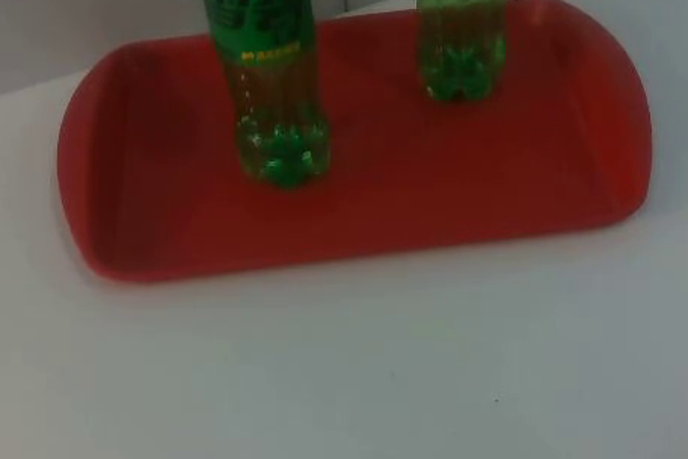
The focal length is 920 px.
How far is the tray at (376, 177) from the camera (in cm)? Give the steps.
Physical span ≈ 38.3 cm
Edges: (58, 173), (646, 102)
Apparent span = √((646 − 58)² + (173 − 102)²) = 592 px
Depth = focal length × physical span ÷ apparent span = 920 × 38.3 ÷ 592 = 59.5 cm
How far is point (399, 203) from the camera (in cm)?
59.7
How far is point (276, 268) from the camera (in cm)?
57.0
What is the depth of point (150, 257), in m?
0.578
